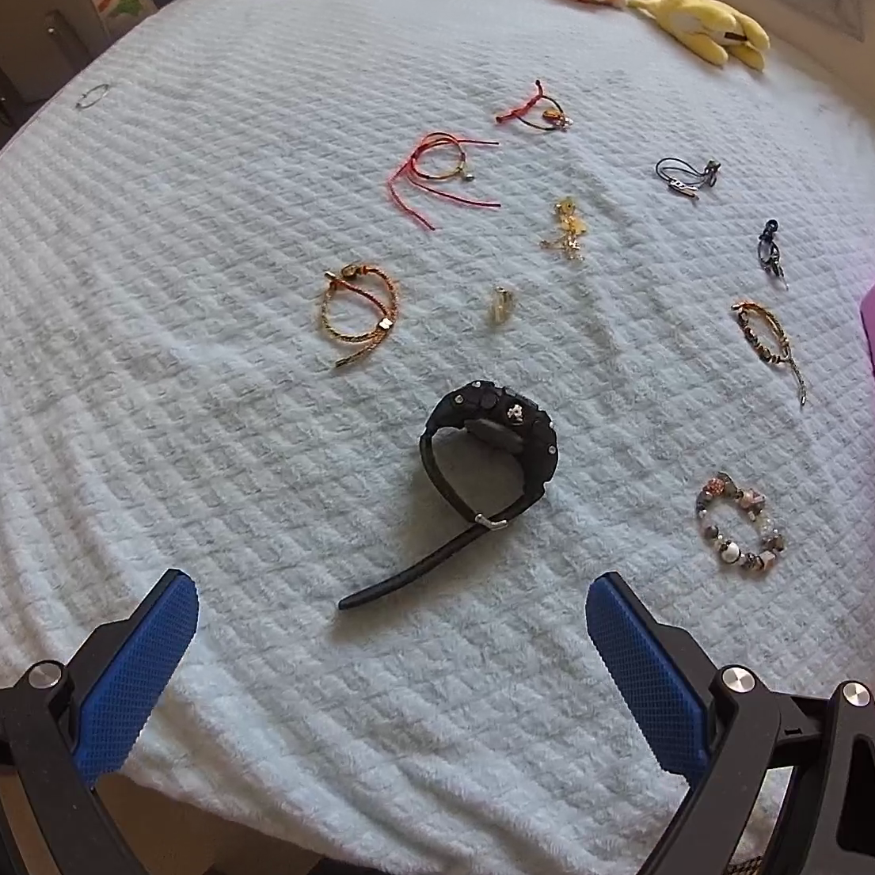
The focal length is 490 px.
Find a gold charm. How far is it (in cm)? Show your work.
Location: (337, 282)
Endpoints: (321, 323), (397, 298)
Apparent size = √((397 − 321)² + (323 − 298)²) = 80 px
True size ≈ 5.0 cm
Distance = focal length × true size / apparent size = 490 × 5.0 / 80 = 30.6 cm
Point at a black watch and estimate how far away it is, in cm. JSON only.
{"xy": [509, 421], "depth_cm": 22.1}
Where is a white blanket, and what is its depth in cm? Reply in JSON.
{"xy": [104, 393], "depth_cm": 27.1}
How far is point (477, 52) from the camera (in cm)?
41.0
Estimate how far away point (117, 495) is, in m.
0.247
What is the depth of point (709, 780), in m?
0.048
